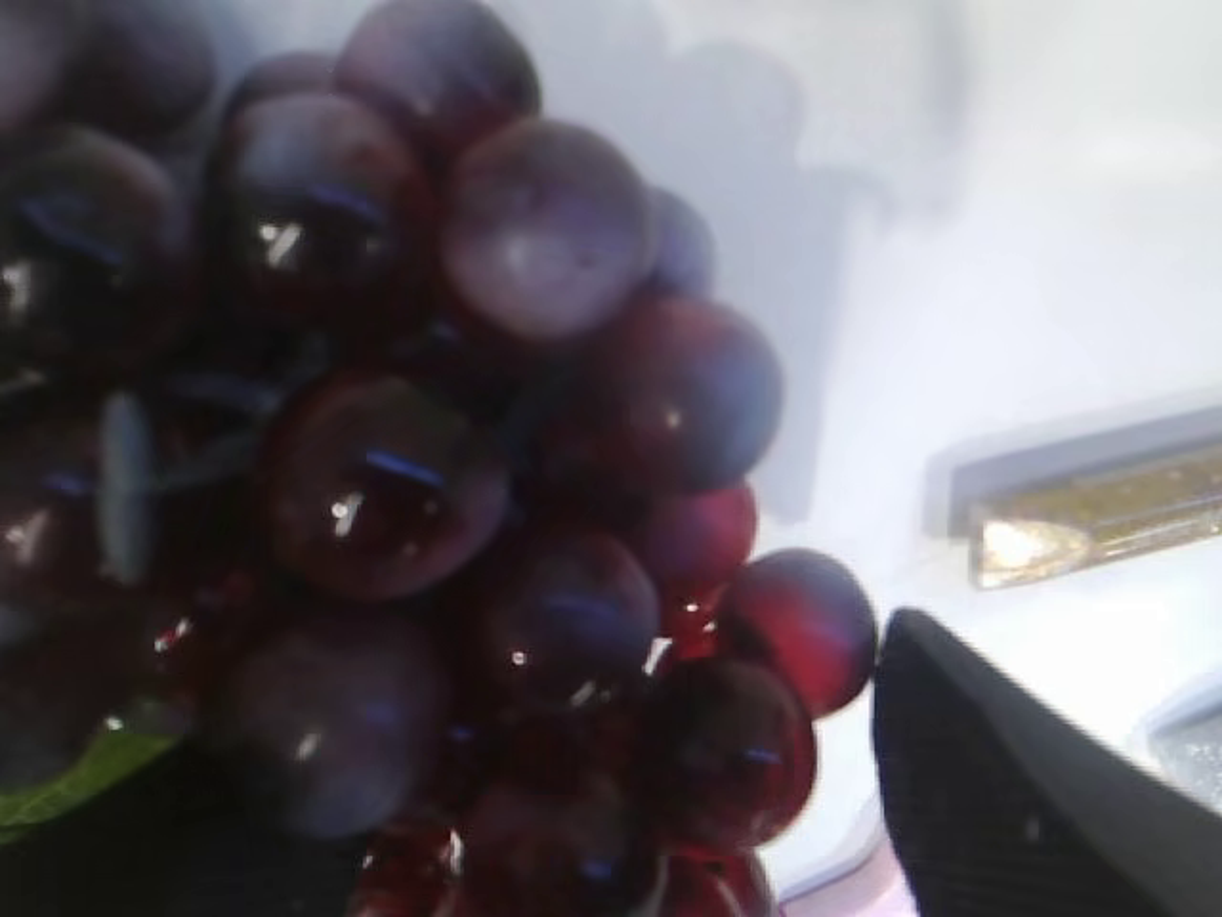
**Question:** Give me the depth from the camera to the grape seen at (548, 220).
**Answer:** 0.071 m

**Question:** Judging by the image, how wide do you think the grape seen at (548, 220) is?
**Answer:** 0.017 m

